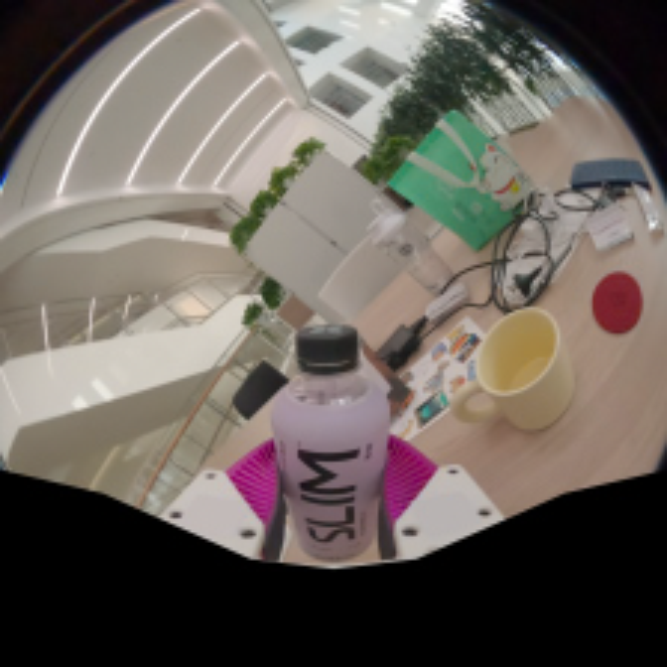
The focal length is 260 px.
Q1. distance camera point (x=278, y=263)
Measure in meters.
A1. 2.921 meters

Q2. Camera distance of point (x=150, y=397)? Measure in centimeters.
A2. 304.0 centimeters

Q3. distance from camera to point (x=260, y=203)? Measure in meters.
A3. 2.666 meters

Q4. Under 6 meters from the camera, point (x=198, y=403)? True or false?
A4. true

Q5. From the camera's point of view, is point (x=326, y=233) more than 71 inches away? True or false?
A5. true

